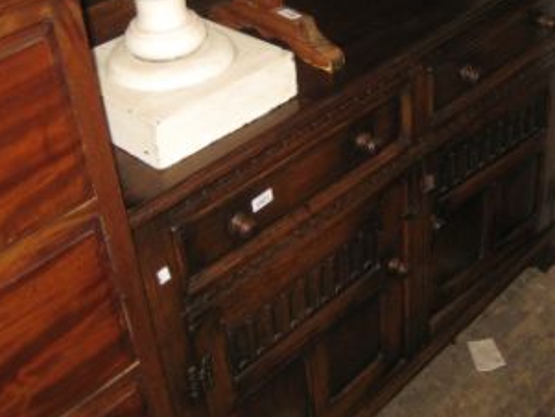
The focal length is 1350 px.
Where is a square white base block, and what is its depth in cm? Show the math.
Position in the image: (198, 104)
Opposite edges: (109, 130), (294, 71)
Size in pixels = sqrt((294 - 109)^2 + (130 - 71)^2) = 194 px
Actual size ≈ 26.5 cm
Distance = focal length * actual size / size in pixels = 1350 * 26.5 / 194 = 184.4 cm
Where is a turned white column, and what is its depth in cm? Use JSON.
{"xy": [166, 35], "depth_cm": 187.2}
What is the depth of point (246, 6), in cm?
208.3
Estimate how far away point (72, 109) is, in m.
1.649
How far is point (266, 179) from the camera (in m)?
1.948
